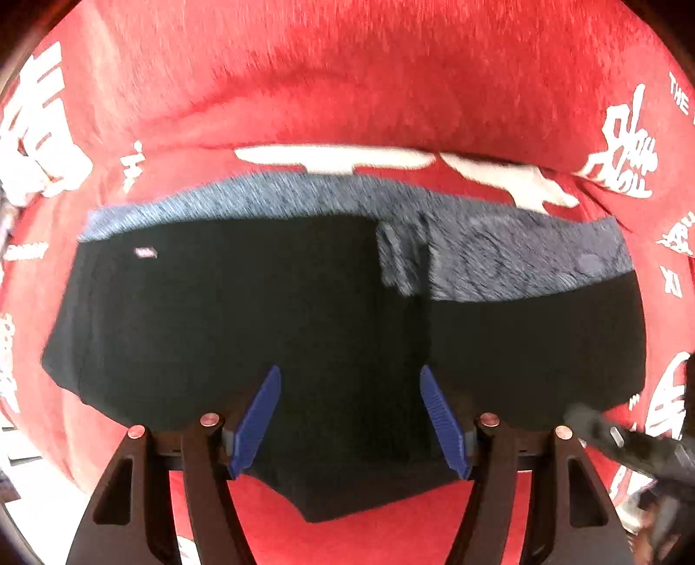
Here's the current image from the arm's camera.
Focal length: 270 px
Checking: how far is the surface at (196, 196) from my camera right now?
a: 162 millimetres
b: 106 millimetres

a

Depth check: which is nearer the camera, the surface at (122, 251) or the surface at (224, 142)?
a: the surface at (224, 142)
b: the surface at (122, 251)

b

Could you estimate how far the surface at (529, 162) is from the camera?
a: 200 millimetres
b: 364 millimetres

a

Tell me the distance from the camera to the surface at (331, 400).
a: 137 millimetres
b: 218 millimetres
c: 346 millimetres

a

What is the true 3D distance from the surface at (196, 196) to the surface at (122, 251)?
a: 141 millimetres
b: 228 millimetres
c: 87 millimetres

c

What's the depth to the surface at (218, 224)?
a: 168 millimetres
b: 298 millimetres

a

Taking 71 millimetres as the threshold, is the surface at (177, 313) beyond it from the camera?
a: No
b: Yes

b

